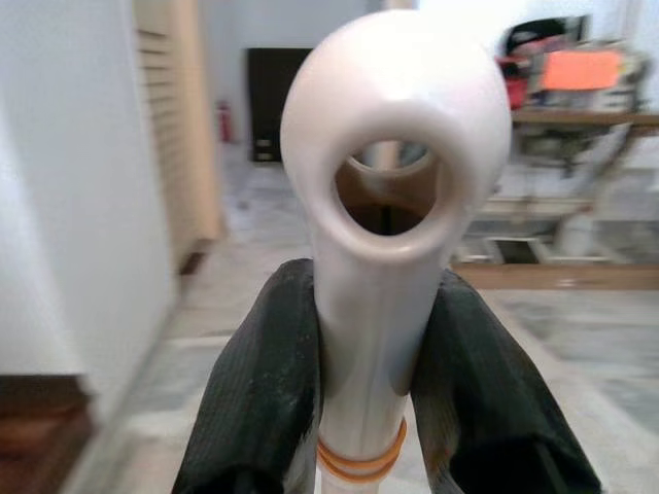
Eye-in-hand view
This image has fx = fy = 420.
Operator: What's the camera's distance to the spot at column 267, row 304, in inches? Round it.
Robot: Maybe 3 in.
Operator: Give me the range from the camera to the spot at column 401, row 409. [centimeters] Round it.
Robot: It's 9 cm away.
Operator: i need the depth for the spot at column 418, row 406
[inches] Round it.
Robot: 3 in or so.
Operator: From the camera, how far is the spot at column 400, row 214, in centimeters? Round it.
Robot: I'd estimate 7 cm.
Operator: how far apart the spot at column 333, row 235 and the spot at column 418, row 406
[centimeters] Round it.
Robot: Straight line: 4 cm.
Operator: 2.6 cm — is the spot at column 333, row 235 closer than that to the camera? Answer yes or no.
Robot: No.
